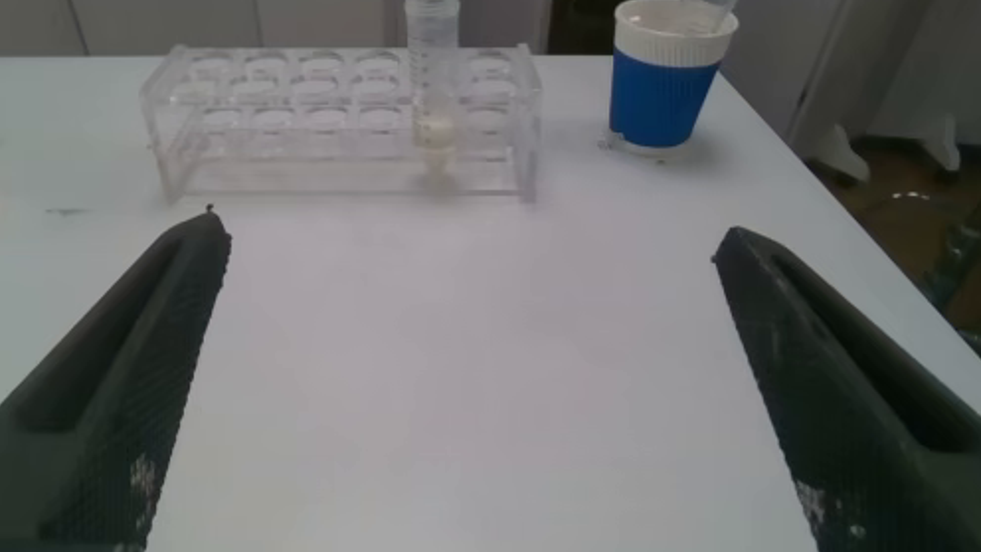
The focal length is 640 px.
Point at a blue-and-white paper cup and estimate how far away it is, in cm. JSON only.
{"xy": [667, 62], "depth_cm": 40.8}
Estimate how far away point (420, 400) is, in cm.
28.9
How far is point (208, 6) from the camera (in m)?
1.328
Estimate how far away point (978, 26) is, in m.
1.622
